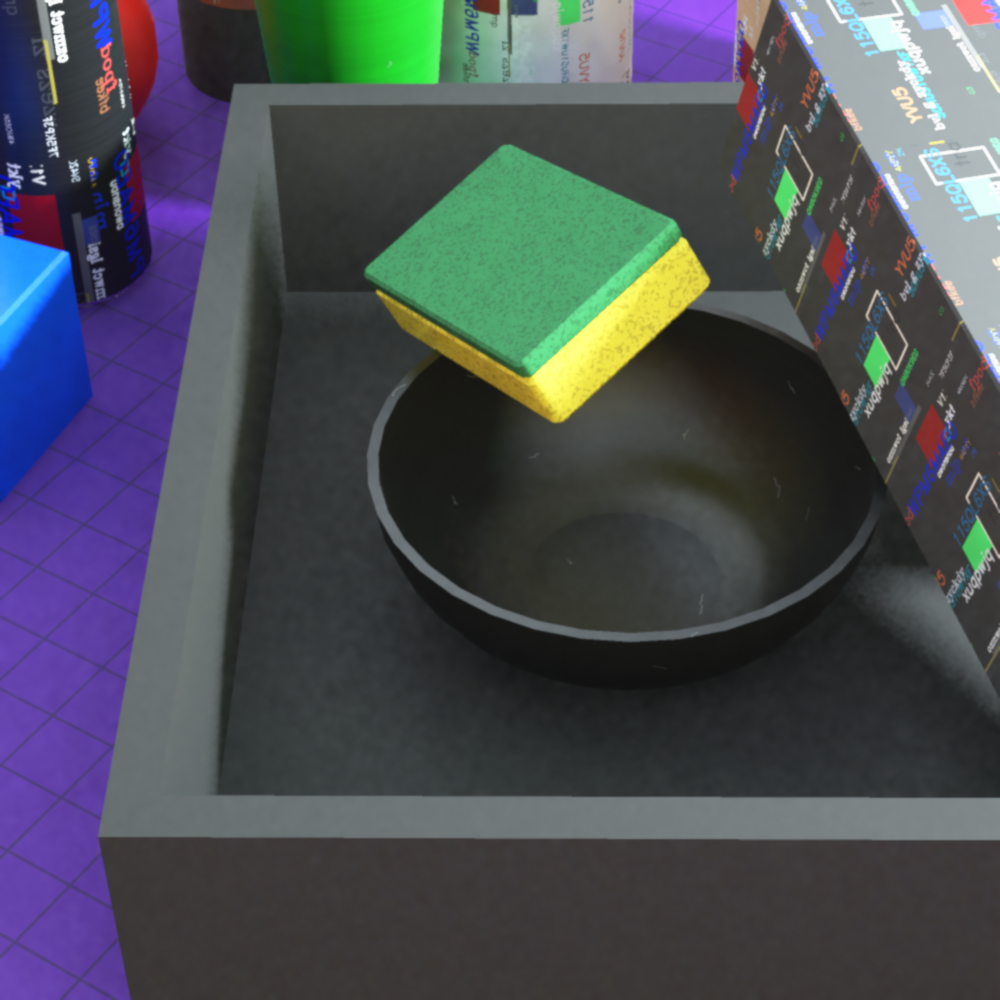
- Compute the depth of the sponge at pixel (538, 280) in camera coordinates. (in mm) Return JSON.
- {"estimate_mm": 646}
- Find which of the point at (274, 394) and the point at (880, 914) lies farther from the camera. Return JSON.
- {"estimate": "point at (274, 394)"}
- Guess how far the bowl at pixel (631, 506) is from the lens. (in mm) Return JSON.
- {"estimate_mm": 706}
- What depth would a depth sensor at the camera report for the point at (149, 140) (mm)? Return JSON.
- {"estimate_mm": 863}
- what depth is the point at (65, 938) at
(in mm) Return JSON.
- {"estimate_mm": 604}
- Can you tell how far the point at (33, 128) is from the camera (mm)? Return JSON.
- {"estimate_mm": 739}
